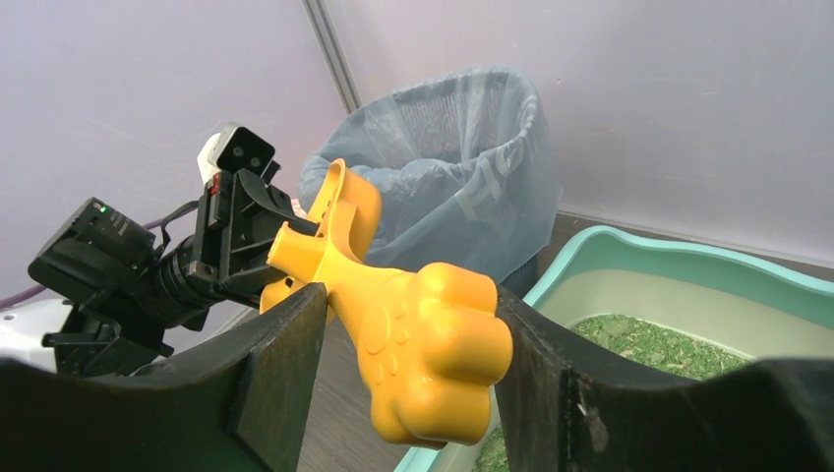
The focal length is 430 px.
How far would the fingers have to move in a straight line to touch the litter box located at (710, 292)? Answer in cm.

My estimate: 44.6cm.

